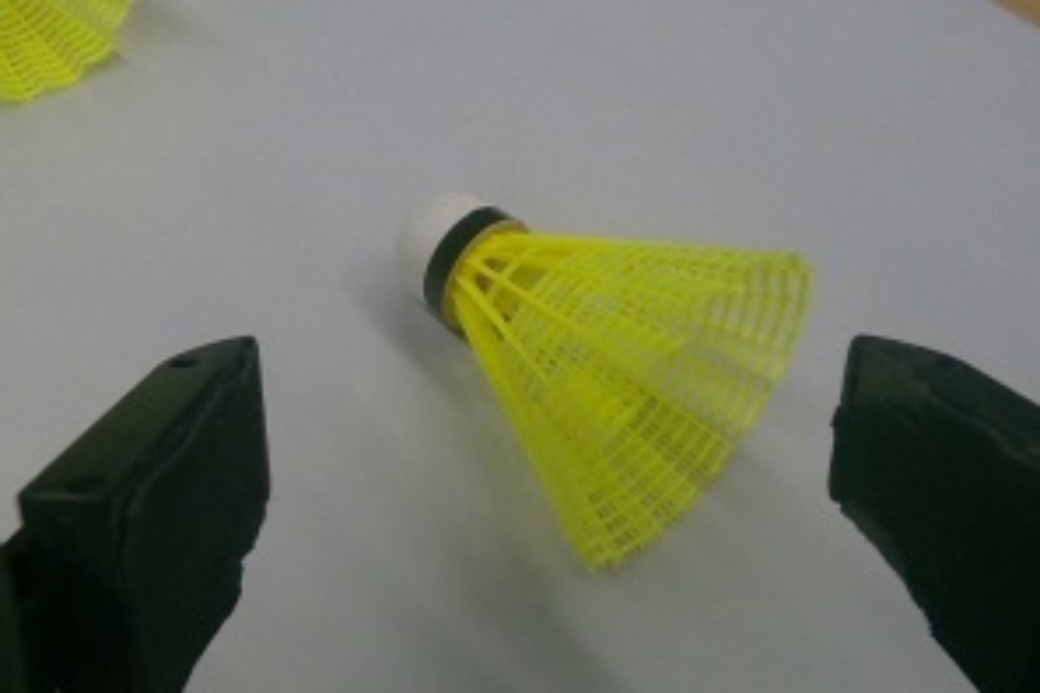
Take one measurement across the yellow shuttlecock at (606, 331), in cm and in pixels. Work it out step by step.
Real size ≈ 5.2 cm
Edges: (501, 397), (738, 249)
Size in pixels = √((738 - 501)² + (397 - 249)²) = 279 px
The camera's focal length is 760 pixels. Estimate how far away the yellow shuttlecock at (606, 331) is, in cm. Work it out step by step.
Depth = focal length · real size / size in pixels = 760 · 5.2 / 279 = 14.2 cm
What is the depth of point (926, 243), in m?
0.205
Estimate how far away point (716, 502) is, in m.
0.158
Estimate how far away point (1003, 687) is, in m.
0.071
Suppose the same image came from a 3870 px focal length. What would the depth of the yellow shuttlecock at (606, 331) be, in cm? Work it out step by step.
Depth = focal length · real size / size in pixels = 3870 · 5.2 / 279 = 72.1 cm
